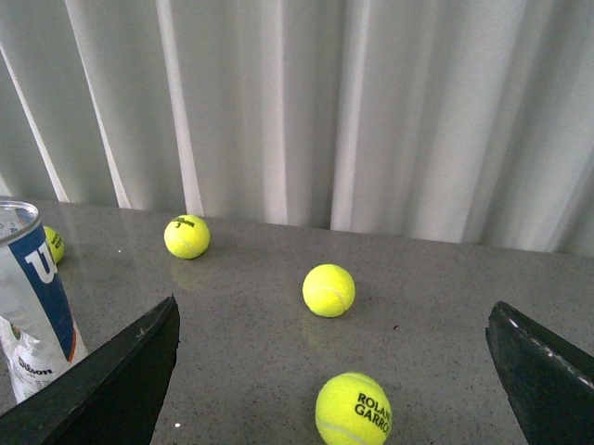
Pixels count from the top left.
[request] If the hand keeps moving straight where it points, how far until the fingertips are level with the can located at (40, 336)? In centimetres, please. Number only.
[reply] 12
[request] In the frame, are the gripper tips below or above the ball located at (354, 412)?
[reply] above
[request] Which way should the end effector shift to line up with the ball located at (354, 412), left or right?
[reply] right
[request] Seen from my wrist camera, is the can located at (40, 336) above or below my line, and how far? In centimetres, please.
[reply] down: 14
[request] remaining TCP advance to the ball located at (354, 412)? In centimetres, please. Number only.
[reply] 12
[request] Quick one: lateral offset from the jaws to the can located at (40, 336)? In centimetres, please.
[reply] left: 20
